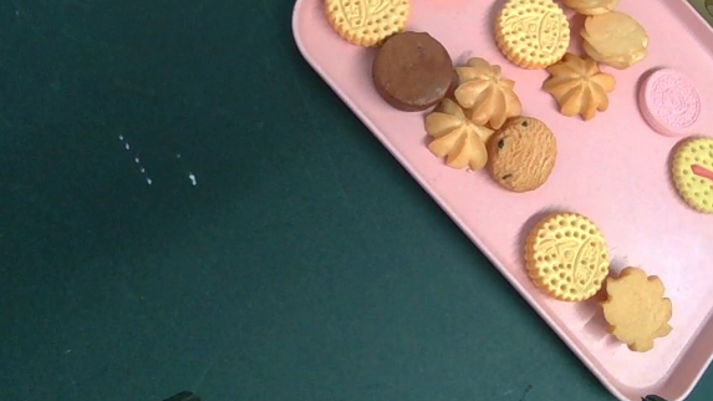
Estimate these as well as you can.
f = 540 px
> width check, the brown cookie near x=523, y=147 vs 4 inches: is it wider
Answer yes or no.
No
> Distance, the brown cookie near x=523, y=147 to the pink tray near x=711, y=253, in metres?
About 0.139 metres
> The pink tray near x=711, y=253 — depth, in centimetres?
About 32.6 centimetres
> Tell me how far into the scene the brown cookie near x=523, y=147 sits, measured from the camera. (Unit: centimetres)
About 29.9 centimetres
